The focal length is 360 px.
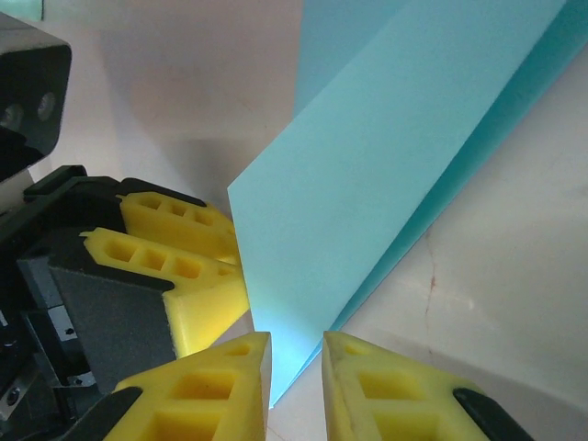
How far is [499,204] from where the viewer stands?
8.8 centimetres

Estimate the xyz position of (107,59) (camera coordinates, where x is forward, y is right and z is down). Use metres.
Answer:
(0.283, -0.147, -0.128)

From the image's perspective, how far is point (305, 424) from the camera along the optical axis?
17.4cm

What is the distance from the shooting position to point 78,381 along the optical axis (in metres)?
0.142

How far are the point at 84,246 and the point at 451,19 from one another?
0.127 meters

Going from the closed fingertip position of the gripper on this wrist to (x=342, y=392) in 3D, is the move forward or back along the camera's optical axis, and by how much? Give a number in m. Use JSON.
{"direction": "back", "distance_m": 0.031}

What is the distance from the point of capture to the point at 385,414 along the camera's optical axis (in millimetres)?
58

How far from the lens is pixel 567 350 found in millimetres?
83

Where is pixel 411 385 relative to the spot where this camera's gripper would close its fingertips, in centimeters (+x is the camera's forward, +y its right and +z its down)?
(-2.5, 2.2, -0.2)

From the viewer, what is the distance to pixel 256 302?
0.145m

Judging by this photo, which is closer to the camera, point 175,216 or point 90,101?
point 175,216

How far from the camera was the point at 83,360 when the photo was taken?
0.139 metres

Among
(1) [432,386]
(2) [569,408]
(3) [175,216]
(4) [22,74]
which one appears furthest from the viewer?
(3) [175,216]

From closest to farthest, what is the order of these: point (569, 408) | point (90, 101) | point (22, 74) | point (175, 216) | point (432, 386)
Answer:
point (432, 386), point (569, 408), point (22, 74), point (175, 216), point (90, 101)

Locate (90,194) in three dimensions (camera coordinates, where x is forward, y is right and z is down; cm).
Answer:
(14.9, -8.4, -1.1)

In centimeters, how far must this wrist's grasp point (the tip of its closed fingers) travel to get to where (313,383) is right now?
7.9

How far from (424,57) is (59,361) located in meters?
0.160

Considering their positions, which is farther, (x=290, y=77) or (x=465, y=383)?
(x=290, y=77)

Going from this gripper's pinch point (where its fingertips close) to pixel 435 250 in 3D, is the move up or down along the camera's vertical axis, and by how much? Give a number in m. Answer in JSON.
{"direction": "up", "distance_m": 0.025}

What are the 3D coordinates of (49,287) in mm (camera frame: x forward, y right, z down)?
(118, -80, 22)

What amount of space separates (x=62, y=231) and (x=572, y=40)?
0.508 ft

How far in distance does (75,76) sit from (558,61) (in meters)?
0.419

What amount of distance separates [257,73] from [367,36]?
0.182 feet

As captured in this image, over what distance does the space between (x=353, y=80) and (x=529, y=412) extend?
0.334 feet

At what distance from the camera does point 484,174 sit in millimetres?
89

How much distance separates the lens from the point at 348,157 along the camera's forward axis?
0.110 meters

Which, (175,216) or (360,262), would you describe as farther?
(175,216)
